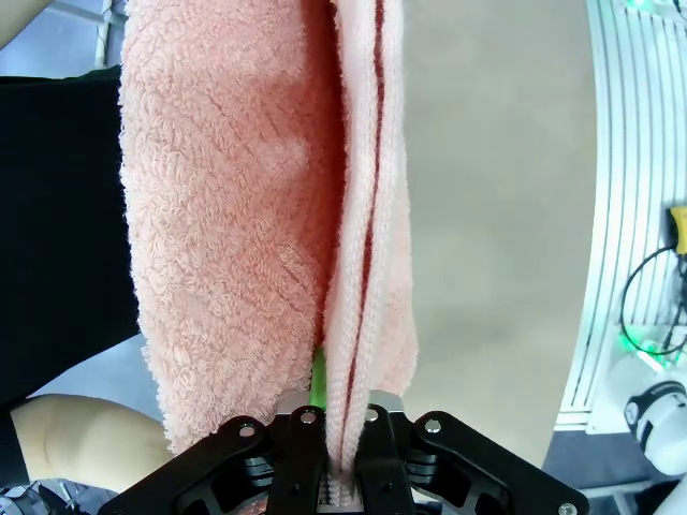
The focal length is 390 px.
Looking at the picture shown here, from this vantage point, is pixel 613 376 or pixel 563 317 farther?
pixel 613 376

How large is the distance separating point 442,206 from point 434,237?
42 mm

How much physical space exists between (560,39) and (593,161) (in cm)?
17.1

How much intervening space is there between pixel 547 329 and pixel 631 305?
259 millimetres

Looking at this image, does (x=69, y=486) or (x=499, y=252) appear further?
(x=69, y=486)

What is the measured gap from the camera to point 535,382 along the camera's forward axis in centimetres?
50.8

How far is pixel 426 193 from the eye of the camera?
1.603 feet

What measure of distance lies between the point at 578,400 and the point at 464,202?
49.0cm

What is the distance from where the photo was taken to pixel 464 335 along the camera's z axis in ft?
1.699

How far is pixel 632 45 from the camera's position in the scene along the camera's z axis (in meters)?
0.471

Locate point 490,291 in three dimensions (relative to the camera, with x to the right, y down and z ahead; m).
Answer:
(0.199, 0.037, 0.497)

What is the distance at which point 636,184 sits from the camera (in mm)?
531

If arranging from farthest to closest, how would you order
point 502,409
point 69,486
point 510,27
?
point 69,486, point 502,409, point 510,27

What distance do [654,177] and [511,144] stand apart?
0.343 metres

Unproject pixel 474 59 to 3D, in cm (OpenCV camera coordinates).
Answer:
(17.1, -26.3, 43.4)

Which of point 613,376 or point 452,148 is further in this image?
point 613,376

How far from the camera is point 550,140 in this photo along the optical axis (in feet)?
1.426

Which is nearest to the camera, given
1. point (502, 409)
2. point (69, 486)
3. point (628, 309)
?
point (502, 409)

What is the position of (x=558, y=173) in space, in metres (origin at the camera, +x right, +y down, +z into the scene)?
(0.280, -0.117, 0.441)

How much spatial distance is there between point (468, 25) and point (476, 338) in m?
0.427

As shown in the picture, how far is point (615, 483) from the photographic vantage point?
4.769 ft

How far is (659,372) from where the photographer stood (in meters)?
0.492

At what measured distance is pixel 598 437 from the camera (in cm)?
142.9
